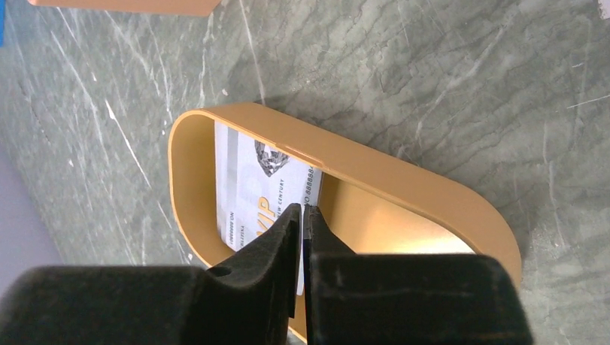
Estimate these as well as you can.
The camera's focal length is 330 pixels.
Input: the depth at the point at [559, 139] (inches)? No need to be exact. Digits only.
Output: 4
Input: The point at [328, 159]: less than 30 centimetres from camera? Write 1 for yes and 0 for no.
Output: 1
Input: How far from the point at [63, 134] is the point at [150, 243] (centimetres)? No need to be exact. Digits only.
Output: 20
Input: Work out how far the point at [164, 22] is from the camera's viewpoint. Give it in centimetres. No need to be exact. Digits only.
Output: 23
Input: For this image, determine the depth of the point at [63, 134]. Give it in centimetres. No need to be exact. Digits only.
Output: 43
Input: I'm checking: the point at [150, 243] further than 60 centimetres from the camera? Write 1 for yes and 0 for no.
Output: 0
